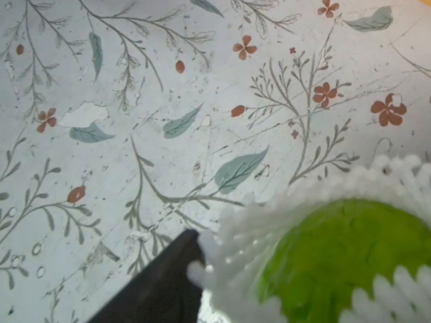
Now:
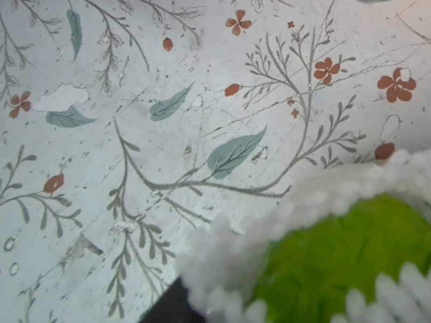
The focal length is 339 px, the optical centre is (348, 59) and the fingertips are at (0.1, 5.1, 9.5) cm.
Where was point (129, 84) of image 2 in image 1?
[145, 103]
